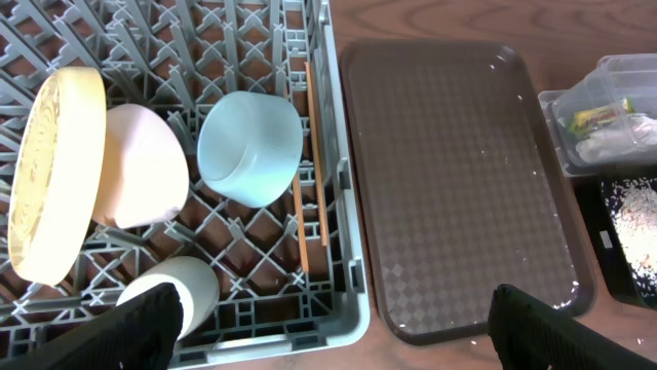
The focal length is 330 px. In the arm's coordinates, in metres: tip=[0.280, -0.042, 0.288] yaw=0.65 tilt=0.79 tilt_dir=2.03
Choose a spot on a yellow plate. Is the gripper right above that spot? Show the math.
Yellow plate: at (63, 145)
Where the gripper would land: (279, 297)
Gap right in the image ≈ -0.158 m
Gap up in the image ≈ 0.095 m
Image right, in the arm's axes = (cos(yaw), sin(yaw)) = (cos(0.65), sin(0.65)) = (0.796, 0.605)
Image up, in the arm's axes = (-sin(yaw), cos(yaw)) = (-0.605, 0.796)
Move = gap right × image right + gap up × image up = -0.158 × (0.796, 0.605) + 0.095 × (-0.605, 0.796) = (-0.183, -0.020) m
New position = tip + move = (0.280, -0.042) + (-0.183, -0.020) = (0.097, -0.062) m
Distance to move = √((-0.183)² + (-0.020)²) = 0.184 m
Lined up (within 0.02 m)? 0.184 ≥ 0.02, so no
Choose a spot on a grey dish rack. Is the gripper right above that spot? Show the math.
Grey dish rack: at (179, 51)
Where the gripper would land: (279, 297)
Gap right in the image ≈ -0.134 m
Gap up in the image ≈ 0.269 m
Image right, in the arm's axes = (cos(yaw), sin(yaw)) = (cos(0.65), sin(0.65)) = (0.796, 0.605)
Image up, in the arm's axes = (-sin(yaw), cos(yaw)) = (-0.605, 0.796)
Move = gap right × image right + gap up × image up = -0.134 × (0.796, 0.605) + 0.269 × (-0.605, 0.796) = (-0.269, 0.133) m
New position = tip + move = (0.280, -0.042) + (-0.269, 0.133) = (0.011, 0.091) m
Distance to move = √((-0.269)² + 0.133²) = 0.300 m
Lined up (within 0.02 m)? 0.300 ≥ 0.02, so no
